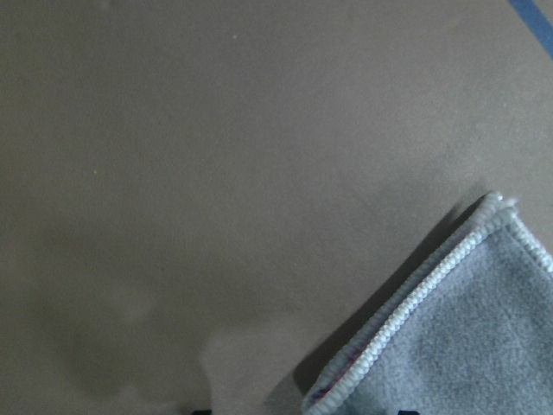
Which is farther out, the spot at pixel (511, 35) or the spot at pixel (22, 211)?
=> the spot at pixel (511, 35)
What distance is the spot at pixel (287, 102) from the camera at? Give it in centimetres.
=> 15.9 centimeters
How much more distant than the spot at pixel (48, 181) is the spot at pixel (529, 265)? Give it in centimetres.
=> 2.7 centimeters
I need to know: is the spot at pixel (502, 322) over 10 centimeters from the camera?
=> yes
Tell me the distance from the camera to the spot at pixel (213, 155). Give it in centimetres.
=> 15.4 centimeters
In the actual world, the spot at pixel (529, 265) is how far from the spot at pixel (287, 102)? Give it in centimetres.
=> 12.4 centimeters
